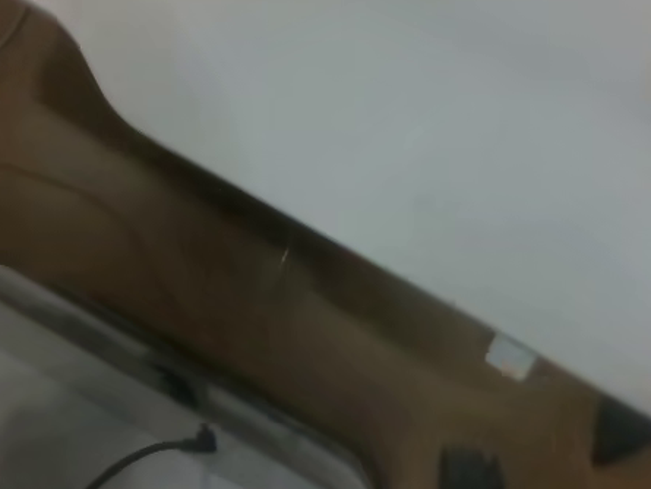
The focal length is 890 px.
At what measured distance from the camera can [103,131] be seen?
0.439 meters

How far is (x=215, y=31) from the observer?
1.332 ft

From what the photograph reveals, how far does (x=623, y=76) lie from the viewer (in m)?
0.382

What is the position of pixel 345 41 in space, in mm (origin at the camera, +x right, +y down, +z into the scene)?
(9, -90, 397)

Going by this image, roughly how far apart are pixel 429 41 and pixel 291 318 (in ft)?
0.462

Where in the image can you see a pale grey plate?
(113, 451)

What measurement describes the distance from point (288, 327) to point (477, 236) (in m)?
0.100

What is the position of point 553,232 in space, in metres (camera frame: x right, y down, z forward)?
(0.098, -0.005, 0.381)

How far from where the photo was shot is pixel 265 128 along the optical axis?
0.400 m

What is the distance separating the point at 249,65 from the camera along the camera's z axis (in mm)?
403

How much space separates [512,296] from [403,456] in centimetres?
9.0

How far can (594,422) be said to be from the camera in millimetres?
390

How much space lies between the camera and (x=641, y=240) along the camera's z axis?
37.6 cm

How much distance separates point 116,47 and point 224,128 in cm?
6.2

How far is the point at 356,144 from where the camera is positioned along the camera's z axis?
1.293ft
